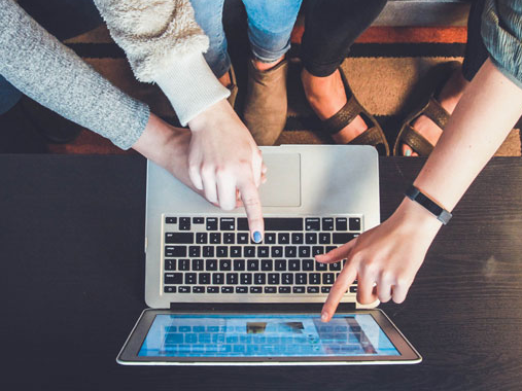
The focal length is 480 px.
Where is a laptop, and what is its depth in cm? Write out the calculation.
Location: (267, 275)
Edges: (116, 359), (378, 223)
Size in pixels = √((378 − 116)² + (359 − 223)²) = 295 px
Actual size ≈ 37.1 cm
Distance = focal length × actual size / size in pixels = 480 × 37.1 / 295 = 60.4 cm
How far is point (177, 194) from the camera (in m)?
0.61
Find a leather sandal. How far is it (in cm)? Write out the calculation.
Location: (426, 110)
Edges: (397, 155), (450, 61)
Size in pixels = √((450 − 397)² + (155 − 61)²) = 108 px
Actual size ≈ 21.7 cm
Distance = focal length × actual size / size in pixels = 480 × 21.7 / 108 = 96.4 cm
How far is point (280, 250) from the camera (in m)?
0.61
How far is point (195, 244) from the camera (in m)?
0.61
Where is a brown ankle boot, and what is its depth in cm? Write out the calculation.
Location: (267, 102)
Edges: (263, 144), (270, 68)
Size in pixels = √((270 − 263)² + (144 − 68)²) = 76 px
Actual size ≈ 15.1 cm
Distance = focal length × actual size / size in pixels = 480 × 15.1 / 76 = 95.4 cm
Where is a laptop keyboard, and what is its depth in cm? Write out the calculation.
Location: (249, 260)
Edges: (165, 258), (356, 236)
Size in pixels = √((356 − 165)² + (258 − 236)²) = 192 px
Actual size ≈ 24.3 cm
Distance = focal length × actual size / size in pixels = 480 × 24.3 / 192 = 60.8 cm
